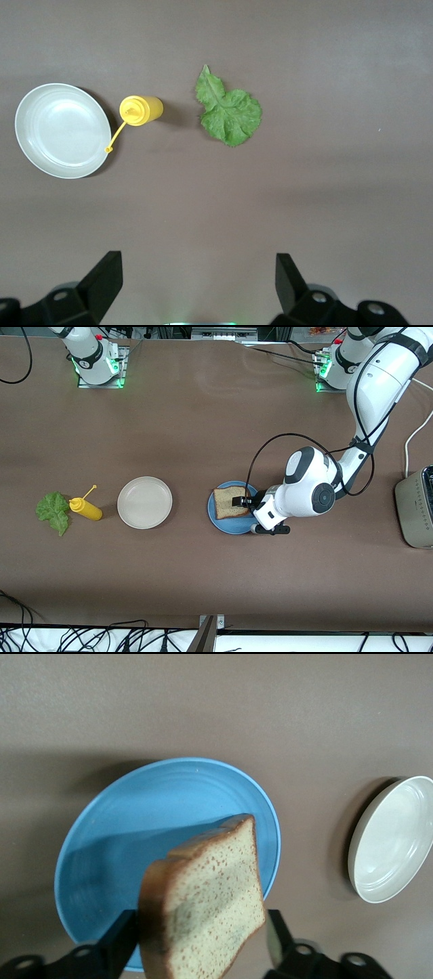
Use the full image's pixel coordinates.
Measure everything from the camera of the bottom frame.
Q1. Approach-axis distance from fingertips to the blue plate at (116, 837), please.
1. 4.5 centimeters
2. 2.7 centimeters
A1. 1

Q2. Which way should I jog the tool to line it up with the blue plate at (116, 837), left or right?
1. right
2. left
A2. 2

